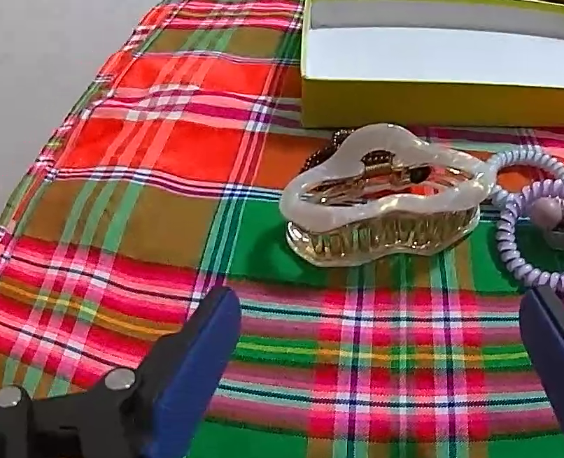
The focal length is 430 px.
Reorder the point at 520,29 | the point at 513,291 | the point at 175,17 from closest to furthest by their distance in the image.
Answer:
the point at 513,291 < the point at 520,29 < the point at 175,17

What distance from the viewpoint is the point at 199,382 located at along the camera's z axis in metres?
0.092

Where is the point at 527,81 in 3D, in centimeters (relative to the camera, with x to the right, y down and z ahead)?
(17.8, -10.7, 26.5)

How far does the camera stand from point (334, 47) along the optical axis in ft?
1.019

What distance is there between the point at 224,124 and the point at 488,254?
166 millimetres

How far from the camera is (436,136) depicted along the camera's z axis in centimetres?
23.5

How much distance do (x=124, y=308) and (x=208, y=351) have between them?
0.099 m

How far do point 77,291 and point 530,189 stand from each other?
0.719 feet

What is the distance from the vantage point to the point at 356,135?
0.596ft

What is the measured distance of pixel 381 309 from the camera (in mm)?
173

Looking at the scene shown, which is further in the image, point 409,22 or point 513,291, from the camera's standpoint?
point 409,22

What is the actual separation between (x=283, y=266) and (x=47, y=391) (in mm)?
122

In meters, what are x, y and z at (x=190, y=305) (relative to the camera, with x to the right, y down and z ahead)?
(-0.040, 0.033, 0.181)

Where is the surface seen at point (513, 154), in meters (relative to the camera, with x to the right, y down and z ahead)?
(0.128, -0.040, 0.212)

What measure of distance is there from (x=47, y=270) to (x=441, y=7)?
350 mm

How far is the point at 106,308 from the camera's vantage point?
18.2 cm

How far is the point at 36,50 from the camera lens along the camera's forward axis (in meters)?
0.745

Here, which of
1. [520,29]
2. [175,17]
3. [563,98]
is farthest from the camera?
[175,17]

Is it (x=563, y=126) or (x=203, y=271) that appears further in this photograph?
(x=563, y=126)

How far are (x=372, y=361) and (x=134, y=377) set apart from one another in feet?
0.336

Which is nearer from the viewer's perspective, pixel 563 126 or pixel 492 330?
pixel 492 330

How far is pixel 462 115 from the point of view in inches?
9.03

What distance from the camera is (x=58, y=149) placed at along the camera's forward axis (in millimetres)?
261
